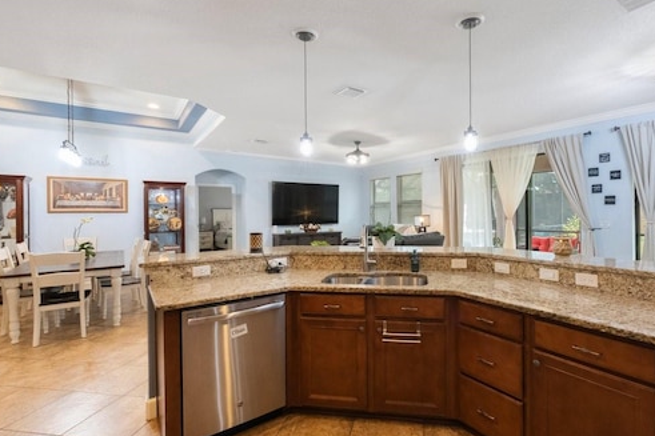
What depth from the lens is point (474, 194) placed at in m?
6.01

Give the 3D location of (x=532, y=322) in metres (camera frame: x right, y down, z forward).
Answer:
(1.05, 0.53, 1.65)

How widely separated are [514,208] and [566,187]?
0.88 m

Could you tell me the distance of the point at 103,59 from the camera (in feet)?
9.85

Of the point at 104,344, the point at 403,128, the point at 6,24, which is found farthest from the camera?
the point at 403,128

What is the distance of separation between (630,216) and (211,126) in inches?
240

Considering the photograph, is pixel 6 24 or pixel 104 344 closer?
pixel 6 24

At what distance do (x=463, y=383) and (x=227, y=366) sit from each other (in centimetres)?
144

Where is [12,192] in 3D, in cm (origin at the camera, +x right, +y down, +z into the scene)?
(-457, -38, 561)

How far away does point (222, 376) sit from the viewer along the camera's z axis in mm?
2145

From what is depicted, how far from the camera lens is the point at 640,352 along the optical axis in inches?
49.6

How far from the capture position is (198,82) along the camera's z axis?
3.48 metres

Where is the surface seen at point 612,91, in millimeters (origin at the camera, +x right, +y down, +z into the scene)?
(3076, -1364, 3349)

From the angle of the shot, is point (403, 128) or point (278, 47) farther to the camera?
point (403, 128)

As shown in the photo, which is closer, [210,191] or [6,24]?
[6,24]

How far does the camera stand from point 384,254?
9.43 ft

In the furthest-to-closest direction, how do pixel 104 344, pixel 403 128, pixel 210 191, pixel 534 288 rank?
pixel 210 191, pixel 403 128, pixel 104 344, pixel 534 288

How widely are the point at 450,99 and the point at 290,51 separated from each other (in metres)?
1.98

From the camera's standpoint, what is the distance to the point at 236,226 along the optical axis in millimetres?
7669

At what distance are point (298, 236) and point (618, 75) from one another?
6.36m

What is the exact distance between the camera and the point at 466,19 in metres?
2.13

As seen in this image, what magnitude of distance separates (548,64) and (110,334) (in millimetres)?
5291

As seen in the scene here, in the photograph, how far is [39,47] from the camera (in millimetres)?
2823
